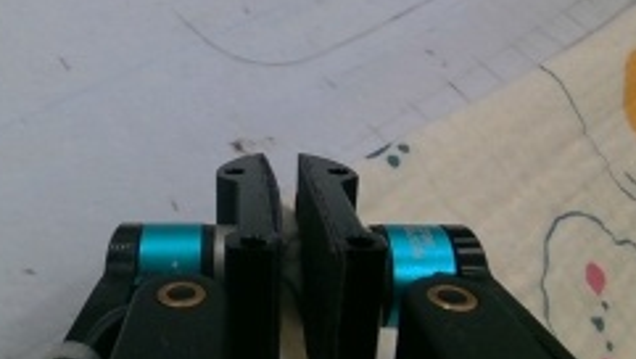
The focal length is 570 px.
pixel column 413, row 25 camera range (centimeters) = 21.8
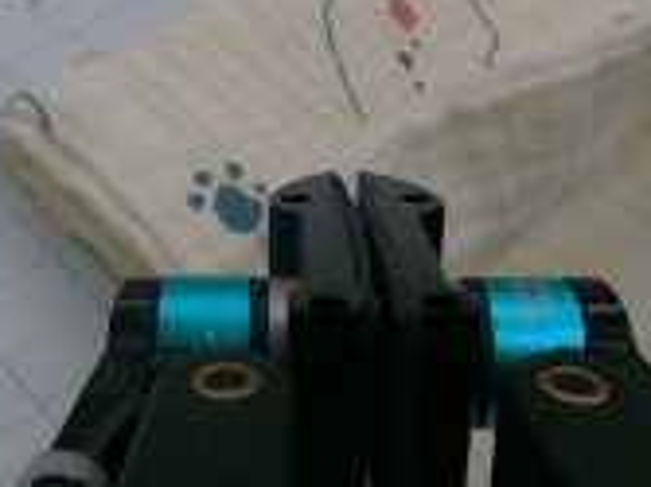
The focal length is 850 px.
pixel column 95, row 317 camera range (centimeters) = 14.7
